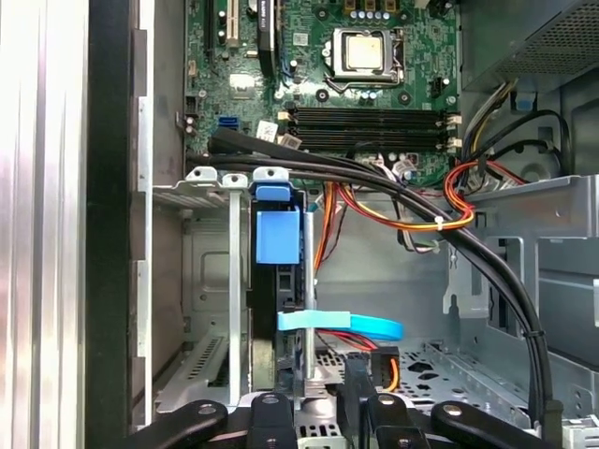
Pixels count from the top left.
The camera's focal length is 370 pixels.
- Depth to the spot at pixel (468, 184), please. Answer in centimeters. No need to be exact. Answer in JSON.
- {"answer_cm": 33}
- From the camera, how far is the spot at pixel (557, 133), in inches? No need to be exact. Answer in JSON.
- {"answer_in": 14}
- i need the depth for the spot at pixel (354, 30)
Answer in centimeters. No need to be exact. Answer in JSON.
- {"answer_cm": 33}
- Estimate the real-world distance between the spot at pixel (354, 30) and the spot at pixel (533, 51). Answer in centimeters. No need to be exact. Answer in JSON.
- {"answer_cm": 14}
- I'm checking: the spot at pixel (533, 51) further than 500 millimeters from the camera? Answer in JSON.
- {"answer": false}
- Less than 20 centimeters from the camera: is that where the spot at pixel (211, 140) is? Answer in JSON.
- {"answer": false}
